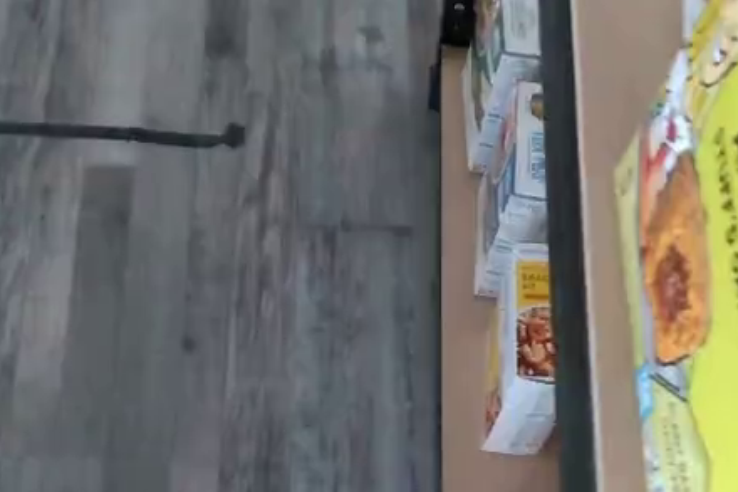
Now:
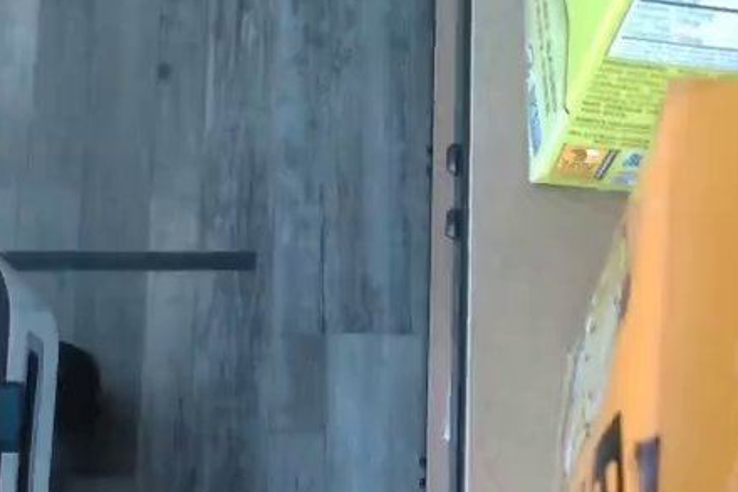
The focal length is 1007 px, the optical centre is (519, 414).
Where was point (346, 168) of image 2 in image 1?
[357, 428]
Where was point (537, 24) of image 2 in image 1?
[665, 444]
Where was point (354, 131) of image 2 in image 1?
[365, 394]
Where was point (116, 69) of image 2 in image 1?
[143, 343]
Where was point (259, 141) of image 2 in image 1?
[276, 405]
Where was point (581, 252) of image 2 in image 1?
out of view
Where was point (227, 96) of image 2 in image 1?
[247, 365]
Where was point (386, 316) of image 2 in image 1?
out of view
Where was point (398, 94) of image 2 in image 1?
[405, 359]
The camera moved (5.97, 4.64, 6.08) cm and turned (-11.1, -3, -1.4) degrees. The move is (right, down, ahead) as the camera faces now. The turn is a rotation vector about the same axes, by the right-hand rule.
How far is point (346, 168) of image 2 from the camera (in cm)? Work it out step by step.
Match in image 1: (357, 428)
Lens distortion: small
Without the rotation = (357, 428) rotated by (11.1, 3, 1.4) degrees = (411, 228)
Shift in x = 411 - 346 = 65 px
Pixels from centre = 411 - 519 = -108 px
Depth = (focal length × move right - pixels from centre × move ahead) / shift = (1007 × 5.97 - (-108) × 6.08) / 65 = (6011.79 - (-656.64)) / 65 = 6668.43 / 65 = 102.6 cm
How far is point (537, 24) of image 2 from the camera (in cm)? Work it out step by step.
Match in image 1: (665, 444)
Lens distortion: small
Without the rotation = (665, 444) rotated by (11.1, 3, 1.4) degrees = (723, 251)
Shift in y = 251 - 24 = 227 px
Pixels from centre = 251 - 414 = -163 px
Depth = (focal length × move down - pixels from centre × move ahead) / shift = (1007 × 4.64 - (-163) × 6.08) / 227 = (4672.48 - (-991.04)) / 227 = 5663.52 / 227 = 24.9 cm
